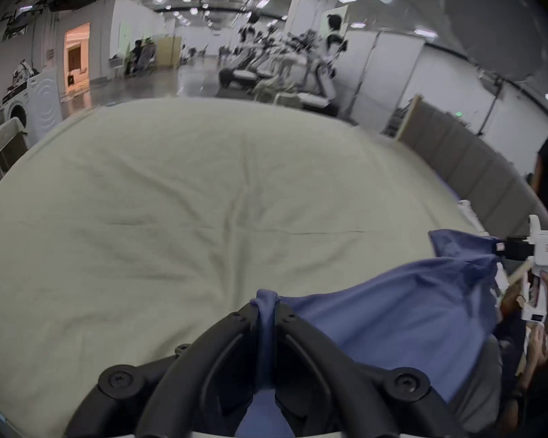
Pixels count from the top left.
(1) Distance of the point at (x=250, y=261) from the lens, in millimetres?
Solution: 239 mm
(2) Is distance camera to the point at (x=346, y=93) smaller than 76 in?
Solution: nope
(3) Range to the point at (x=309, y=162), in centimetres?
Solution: 46.7 cm
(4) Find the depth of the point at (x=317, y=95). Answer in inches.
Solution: 87.8 in
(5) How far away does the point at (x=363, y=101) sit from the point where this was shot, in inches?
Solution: 105.0 in
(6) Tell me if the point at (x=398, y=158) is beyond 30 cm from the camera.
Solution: yep
